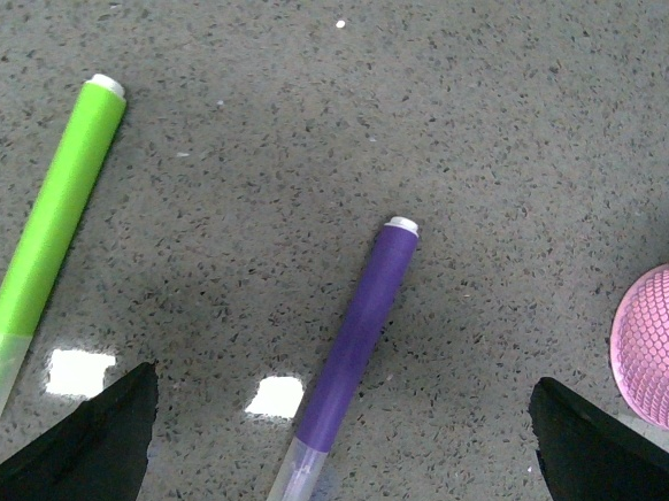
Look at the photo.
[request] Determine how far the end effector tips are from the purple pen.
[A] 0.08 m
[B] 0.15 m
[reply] [A] 0.08 m
